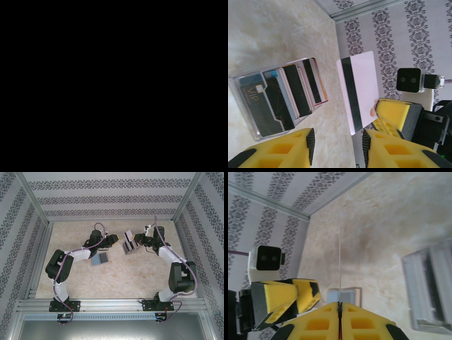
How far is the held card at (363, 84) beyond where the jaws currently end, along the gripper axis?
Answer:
Ignoring sideways offset, the held card at (363, 84) is ahead of the fingertips along the approach axis by 7.2 centimetres.
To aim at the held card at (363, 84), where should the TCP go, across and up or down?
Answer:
The horizontal and vertical correction to target the held card at (363, 84) is 2.7 centimetres to the right and 0.5 centimetres up.
